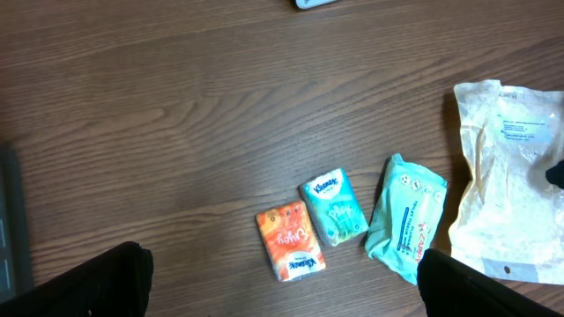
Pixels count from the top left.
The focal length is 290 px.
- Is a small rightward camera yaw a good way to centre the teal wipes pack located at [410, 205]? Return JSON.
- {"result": "yes"}
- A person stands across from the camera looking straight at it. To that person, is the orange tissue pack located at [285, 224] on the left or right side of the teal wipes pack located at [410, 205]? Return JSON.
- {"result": "right"}
